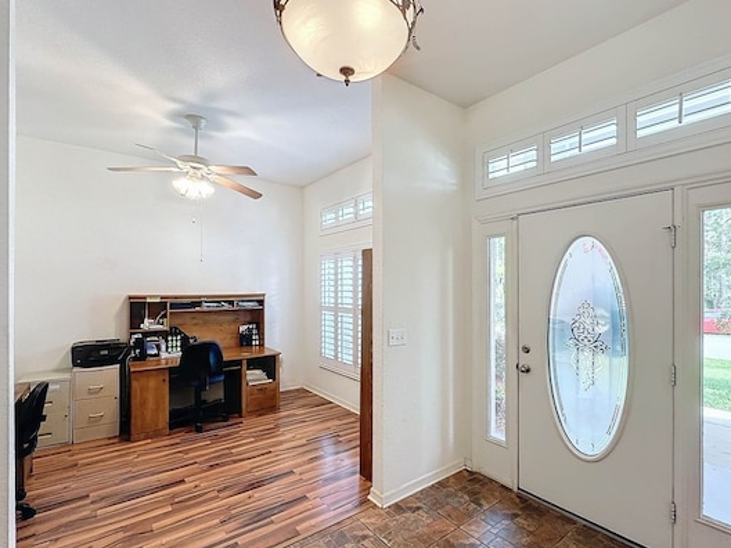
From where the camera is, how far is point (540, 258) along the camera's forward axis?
2520 millimetres

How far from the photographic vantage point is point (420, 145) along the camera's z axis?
2839mm

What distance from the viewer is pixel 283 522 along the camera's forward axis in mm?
2333

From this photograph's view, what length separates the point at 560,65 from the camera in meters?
2.47

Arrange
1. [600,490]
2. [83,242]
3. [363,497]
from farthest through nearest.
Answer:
[83,242] > [363,497] > [600,490]

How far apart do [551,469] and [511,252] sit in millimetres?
1627

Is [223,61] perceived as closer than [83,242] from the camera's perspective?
Yes

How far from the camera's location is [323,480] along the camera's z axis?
2.84 metres

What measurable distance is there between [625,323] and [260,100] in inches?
130

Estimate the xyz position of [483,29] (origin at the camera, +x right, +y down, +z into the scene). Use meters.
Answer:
(0.75, -1.52, 2.20)

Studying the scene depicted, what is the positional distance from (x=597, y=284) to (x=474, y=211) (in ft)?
3.83

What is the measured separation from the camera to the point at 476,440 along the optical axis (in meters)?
2.93

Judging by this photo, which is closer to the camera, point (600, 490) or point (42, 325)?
point (600, 490)

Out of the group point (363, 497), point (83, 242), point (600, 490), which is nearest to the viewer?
point (600, 490)

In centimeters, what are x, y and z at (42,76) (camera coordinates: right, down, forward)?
(-245, -150, 287)

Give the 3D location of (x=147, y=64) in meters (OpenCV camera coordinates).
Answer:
(-1.57, -1.52, 2.70)

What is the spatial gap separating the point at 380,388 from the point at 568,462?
1.40 m

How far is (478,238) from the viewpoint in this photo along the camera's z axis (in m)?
2.99

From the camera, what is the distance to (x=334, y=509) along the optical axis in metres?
2.46

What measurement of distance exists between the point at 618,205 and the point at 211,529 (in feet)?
11.0

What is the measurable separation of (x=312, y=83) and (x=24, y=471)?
367 centimetres

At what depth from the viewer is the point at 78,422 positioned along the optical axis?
3.70m

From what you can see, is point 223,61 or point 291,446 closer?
point 223,61
